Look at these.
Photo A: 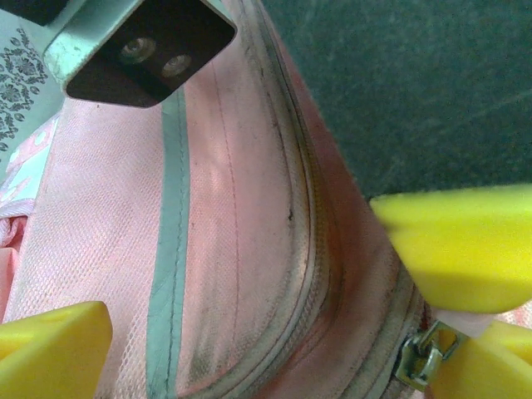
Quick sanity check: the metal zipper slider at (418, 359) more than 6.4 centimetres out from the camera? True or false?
true

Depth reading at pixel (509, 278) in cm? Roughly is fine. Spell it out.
five centimetres

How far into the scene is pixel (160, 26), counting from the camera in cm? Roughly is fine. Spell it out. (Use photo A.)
eight centimetres

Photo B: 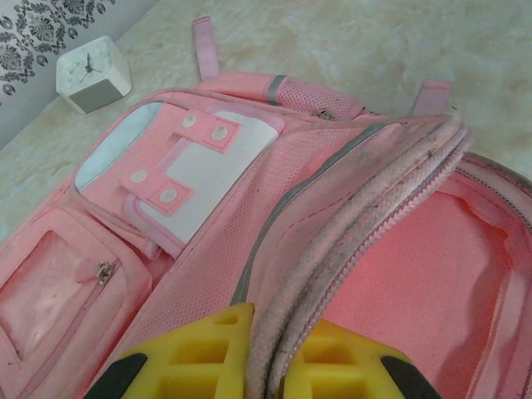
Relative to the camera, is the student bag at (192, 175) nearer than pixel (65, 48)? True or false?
true

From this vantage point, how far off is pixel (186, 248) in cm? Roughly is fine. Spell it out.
twenty-one centimetres

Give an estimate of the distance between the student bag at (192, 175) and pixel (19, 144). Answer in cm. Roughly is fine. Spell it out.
thirty-five centimetres

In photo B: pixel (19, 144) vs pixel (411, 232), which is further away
pixel (19, 144)

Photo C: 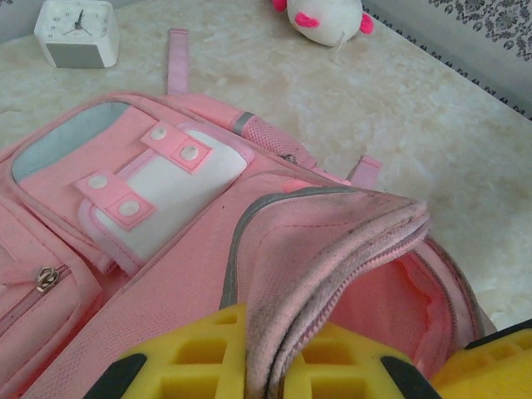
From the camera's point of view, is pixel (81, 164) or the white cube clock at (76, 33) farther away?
the white cube clock at (76, 33)

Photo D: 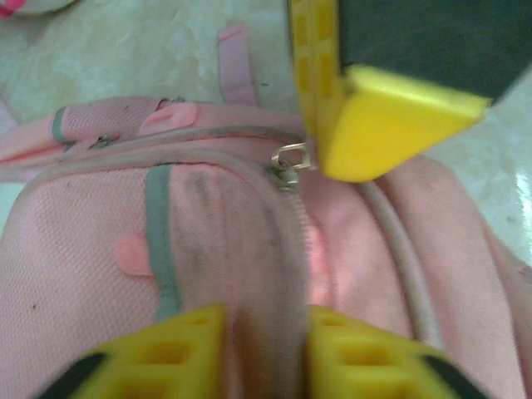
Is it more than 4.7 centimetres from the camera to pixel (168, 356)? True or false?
true

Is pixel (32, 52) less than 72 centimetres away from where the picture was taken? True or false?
true

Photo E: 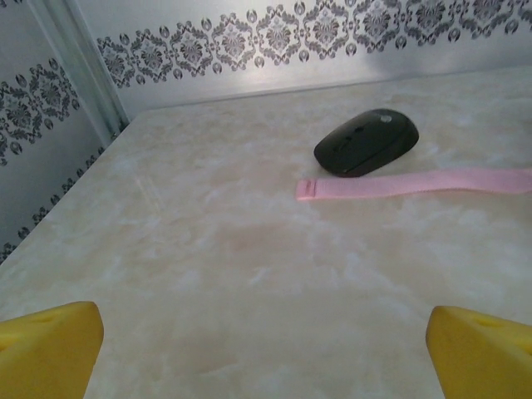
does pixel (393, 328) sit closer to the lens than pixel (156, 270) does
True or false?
true

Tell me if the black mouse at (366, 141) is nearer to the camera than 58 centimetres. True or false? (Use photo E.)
true

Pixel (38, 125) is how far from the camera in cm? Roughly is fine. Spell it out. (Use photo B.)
forty-five centimetres

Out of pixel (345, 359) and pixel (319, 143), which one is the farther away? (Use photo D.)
pixel (319, 143)

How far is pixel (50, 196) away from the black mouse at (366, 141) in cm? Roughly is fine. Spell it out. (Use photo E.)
thirty-eight centimetres

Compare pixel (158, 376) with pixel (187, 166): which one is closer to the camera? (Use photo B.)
pixel (158, 376)

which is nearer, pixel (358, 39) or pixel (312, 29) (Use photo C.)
pixel (312, 29)

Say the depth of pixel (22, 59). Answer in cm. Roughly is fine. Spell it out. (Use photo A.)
fifty-five centimetres

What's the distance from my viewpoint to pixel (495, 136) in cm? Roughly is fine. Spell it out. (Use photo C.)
forty-nine centimetres

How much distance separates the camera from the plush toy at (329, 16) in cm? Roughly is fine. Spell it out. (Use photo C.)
forty-seven centimetres

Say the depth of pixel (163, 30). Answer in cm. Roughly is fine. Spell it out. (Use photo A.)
eight centimetres

